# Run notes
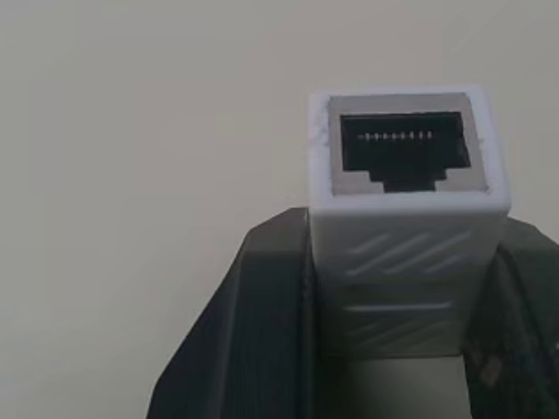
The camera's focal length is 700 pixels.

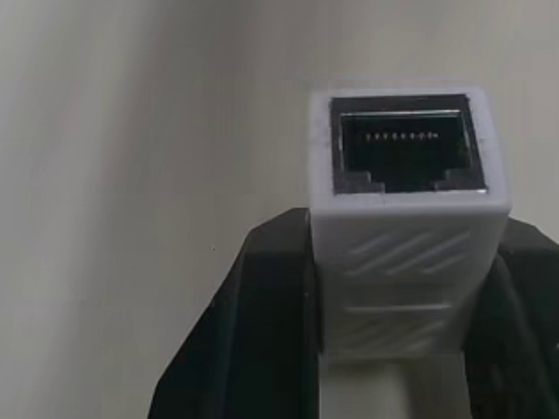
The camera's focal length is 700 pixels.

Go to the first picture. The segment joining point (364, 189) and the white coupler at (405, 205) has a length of 0.5 cm.
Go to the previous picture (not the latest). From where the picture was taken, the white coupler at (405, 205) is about 7.1 cm away.
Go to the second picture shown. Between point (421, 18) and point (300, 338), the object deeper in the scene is point (421, 18).
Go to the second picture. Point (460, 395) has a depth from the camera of 9.6 cm.
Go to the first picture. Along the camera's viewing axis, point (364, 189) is 7.3 cm out.
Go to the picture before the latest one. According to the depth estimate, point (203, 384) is 6.5 cm from the camera.
